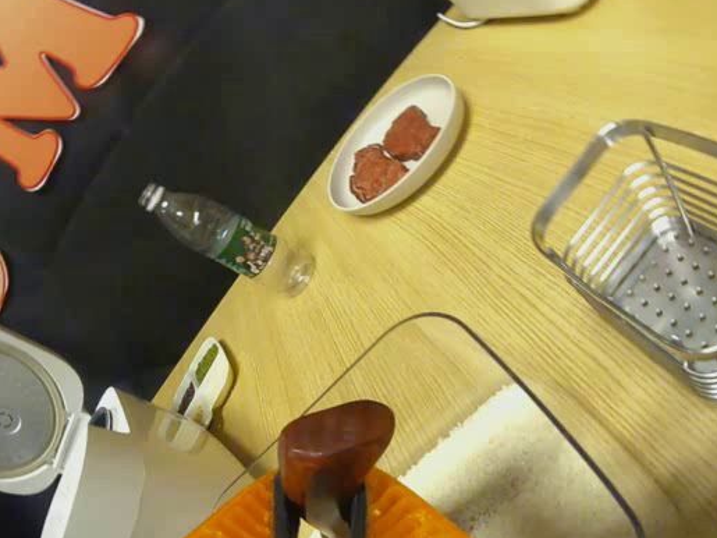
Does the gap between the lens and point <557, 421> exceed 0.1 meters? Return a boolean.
true

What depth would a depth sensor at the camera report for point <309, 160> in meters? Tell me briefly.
Somewhere near 0.742 meters.

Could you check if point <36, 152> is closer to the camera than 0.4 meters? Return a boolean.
false

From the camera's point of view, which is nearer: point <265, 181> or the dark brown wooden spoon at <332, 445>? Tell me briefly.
That's the dark brown wooden spoon at <332, 445>.

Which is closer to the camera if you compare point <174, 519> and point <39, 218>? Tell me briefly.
Point <174, 519> is nearer.

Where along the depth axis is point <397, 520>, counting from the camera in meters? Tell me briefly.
Close to 0.101 meters.

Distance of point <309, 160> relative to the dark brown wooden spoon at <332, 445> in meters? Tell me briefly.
roughly 0.693 meters

